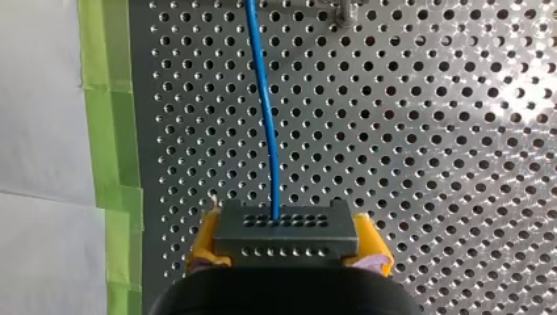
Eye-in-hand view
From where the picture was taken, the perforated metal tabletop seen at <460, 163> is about thirteen inches away.
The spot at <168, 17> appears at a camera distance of fourteen inches.
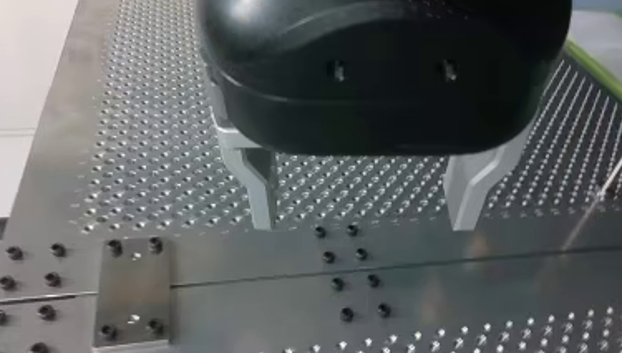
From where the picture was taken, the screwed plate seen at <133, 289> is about fifteen inches away.
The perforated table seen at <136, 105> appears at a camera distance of twenty-three inches.
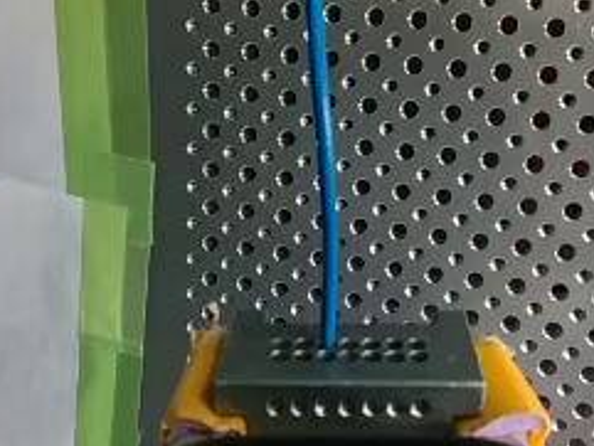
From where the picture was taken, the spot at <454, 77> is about thirteen inches away.
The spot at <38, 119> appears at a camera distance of sixteen inches.
